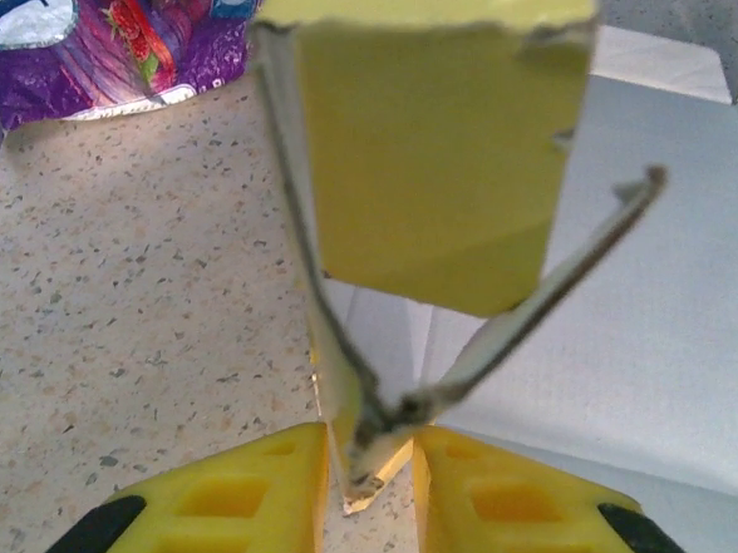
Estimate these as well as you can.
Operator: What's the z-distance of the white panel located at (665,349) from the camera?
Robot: 18.2 cm
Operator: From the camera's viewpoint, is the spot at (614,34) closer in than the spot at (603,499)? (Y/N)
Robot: N
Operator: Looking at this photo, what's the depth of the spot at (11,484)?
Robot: 13.4 cm
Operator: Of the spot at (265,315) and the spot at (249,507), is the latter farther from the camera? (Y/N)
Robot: N
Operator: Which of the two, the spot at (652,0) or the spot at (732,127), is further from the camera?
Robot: the spot at (652,0)
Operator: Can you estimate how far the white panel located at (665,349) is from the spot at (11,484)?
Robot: 21.8 cm
